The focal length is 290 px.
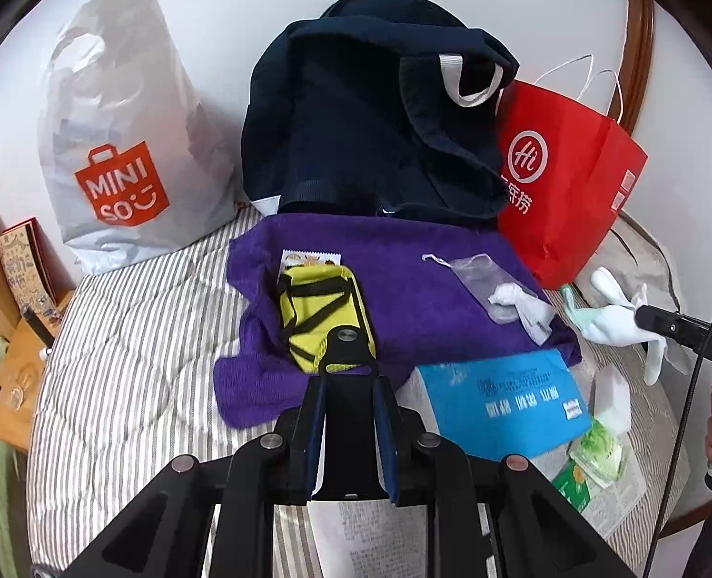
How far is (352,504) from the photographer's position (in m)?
0.162

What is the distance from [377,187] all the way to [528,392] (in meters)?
0.303

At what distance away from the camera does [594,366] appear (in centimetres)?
28.6

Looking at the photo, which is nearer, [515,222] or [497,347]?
[497,347]

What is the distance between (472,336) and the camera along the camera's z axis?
282mm

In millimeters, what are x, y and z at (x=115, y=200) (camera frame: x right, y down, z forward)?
(-232, -93, 204)

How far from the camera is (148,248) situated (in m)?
0.282

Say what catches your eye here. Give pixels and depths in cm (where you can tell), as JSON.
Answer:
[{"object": "striped bed", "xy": [129, 360], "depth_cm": 20.4}, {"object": "yellow pouch", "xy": [322, 322]}, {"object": "clear drawstring pouch", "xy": [476, 275]}, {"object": "red paper bag", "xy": [567, 179], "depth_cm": 28.5}, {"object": "navy backpack", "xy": [372, 122], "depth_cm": 34.9}, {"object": "purple towel", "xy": [400, 284], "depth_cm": 32.2}]

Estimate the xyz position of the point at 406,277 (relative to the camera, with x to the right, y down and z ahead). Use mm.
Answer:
(58, -14, 333)

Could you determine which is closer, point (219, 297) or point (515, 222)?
point (219, 297)

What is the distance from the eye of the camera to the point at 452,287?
0.332 metres

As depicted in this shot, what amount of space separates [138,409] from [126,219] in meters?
0.190

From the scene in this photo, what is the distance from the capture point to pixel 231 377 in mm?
176

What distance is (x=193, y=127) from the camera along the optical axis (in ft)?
0.766

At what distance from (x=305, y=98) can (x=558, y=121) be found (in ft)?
1.114

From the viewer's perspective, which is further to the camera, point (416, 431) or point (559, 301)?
point (559, 301)

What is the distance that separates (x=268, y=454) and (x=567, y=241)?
16.46 inches

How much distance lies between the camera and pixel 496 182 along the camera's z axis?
0.323 meters
